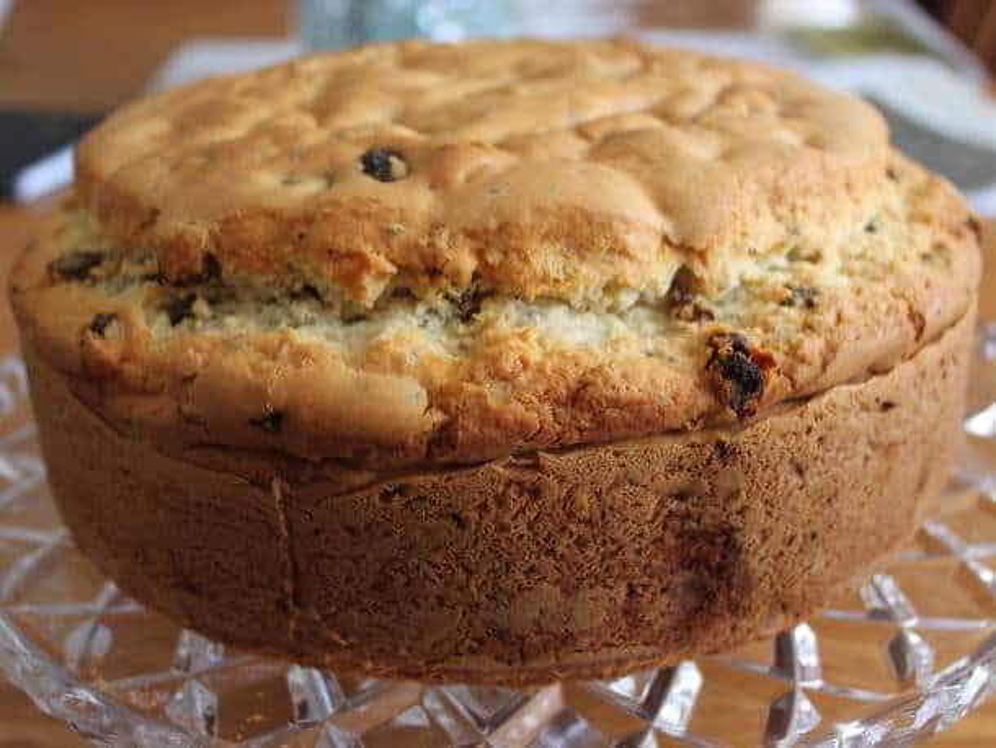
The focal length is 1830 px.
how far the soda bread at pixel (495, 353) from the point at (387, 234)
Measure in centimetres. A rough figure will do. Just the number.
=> 4
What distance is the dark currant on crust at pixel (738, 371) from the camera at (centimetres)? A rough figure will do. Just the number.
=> 37
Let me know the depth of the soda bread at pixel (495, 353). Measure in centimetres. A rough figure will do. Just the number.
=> 37
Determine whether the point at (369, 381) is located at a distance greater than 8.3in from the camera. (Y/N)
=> Y
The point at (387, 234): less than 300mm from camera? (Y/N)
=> N
